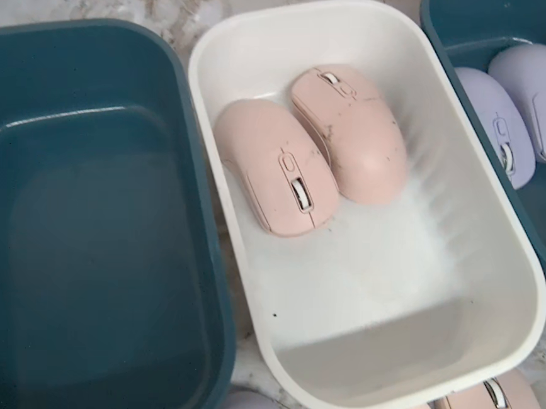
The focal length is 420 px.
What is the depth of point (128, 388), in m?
0.249
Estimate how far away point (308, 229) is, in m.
0.278
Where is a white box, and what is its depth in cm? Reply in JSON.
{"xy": [396, 305], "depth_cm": 28.7}
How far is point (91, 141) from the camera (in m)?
0.298
